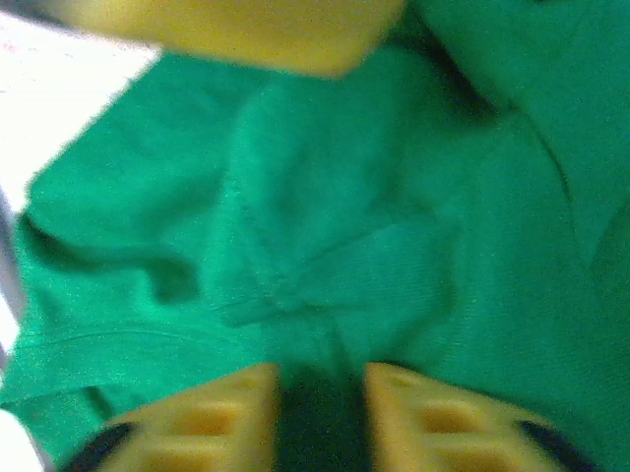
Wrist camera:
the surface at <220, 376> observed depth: 13.7 cm
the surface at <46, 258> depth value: 15.0 cm
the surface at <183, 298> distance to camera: 14.4 cm
